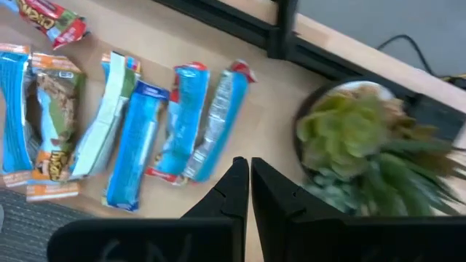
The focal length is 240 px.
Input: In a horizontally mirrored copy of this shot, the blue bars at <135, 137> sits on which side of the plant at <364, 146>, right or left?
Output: right
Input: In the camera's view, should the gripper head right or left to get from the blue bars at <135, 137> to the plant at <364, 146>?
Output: right
